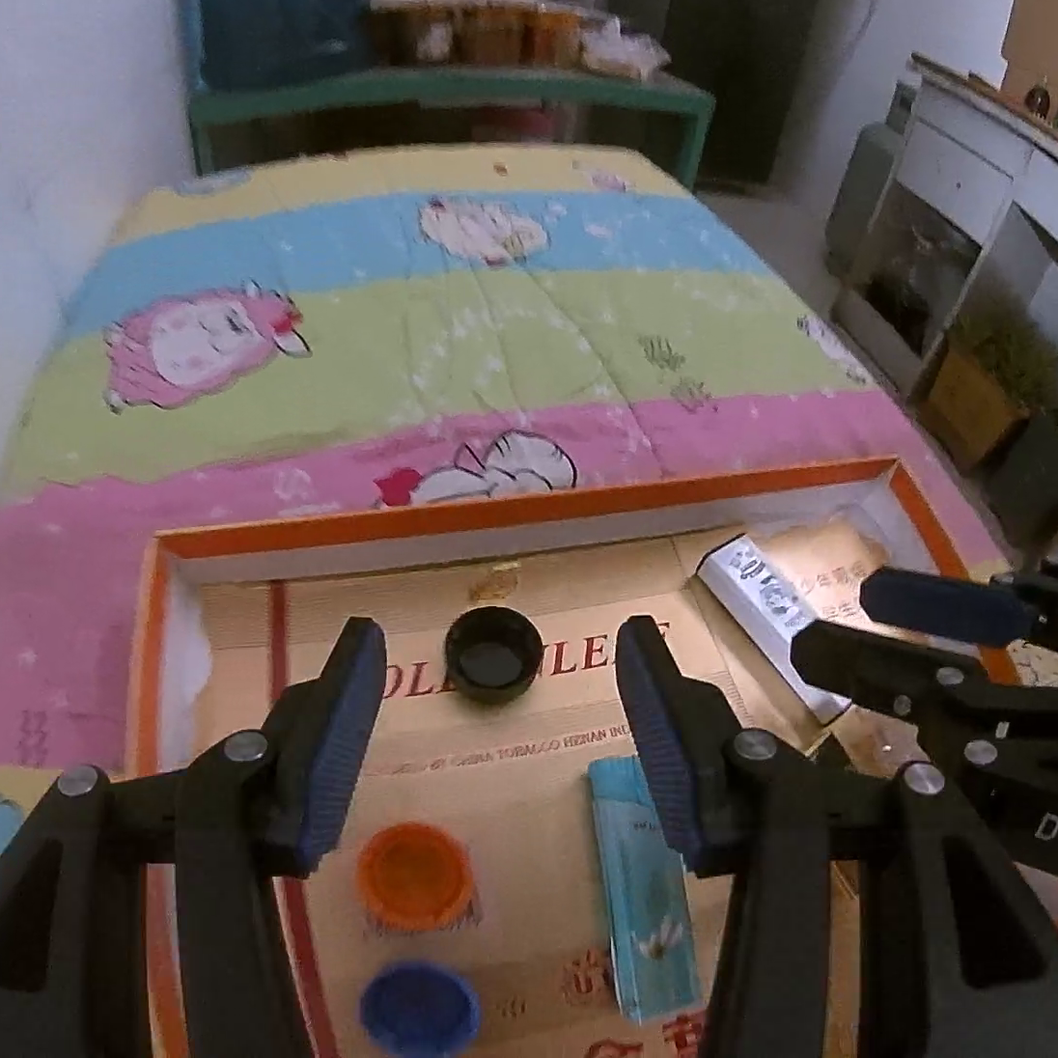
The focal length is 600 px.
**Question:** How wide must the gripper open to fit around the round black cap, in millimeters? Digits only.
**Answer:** 30

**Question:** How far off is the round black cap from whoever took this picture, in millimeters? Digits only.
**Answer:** 182

